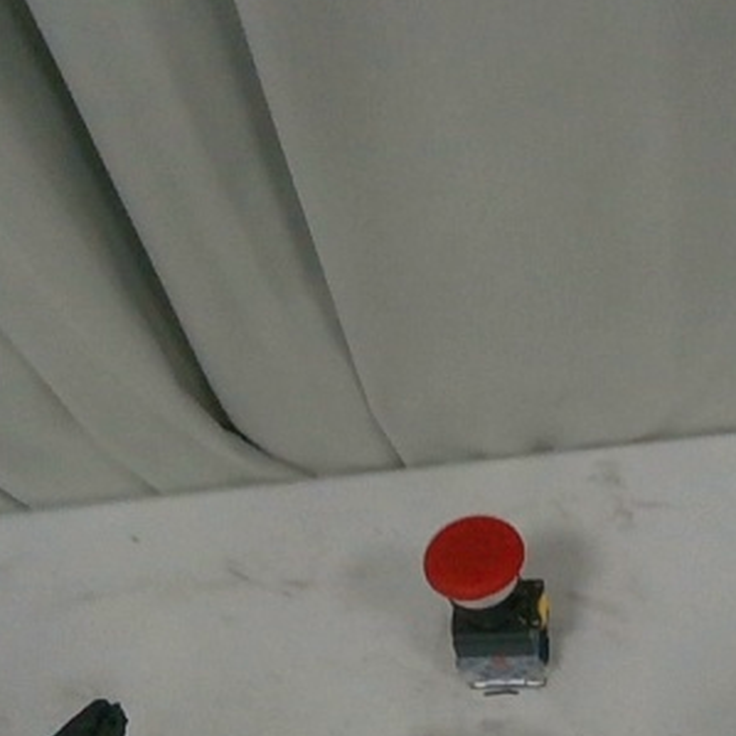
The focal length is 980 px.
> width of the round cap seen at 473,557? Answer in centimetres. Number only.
3.7
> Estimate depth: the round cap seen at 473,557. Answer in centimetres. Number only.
36.2
